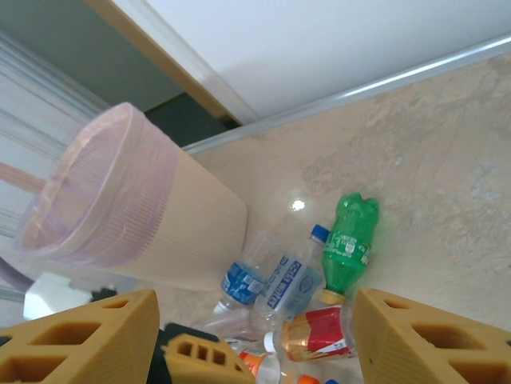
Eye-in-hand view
Query: With the gripper opened to 5 in, will the green bottle at pixel 345,259 fit between the fingers? Yes or no?
Result: yes
Query: Tell me how far into the scene the green bottle at pixel 345,259 sits, measured from the camera. (Unit: inches) Reply in plain English.
Result: From the viewpoint of this photo, the green bottle at pixel 345,259 is 16.4 in away.
Query: Distance from the green bottle at pixel 345,259 to the blue cap at pixel 320,232? (Unit: inches) Reply in plain English.
Result: The segment joining the blue cap at pixel 320,232 and the green bottle at pixel 345,259 has a length of 2.7 in.
Query: how long the green bottle at pixel 345,259 is? (Unit: inches) Reply in plain English.
Result: The span of the green bottle at pixel 345,259 along its longest direction is 6.0 in.
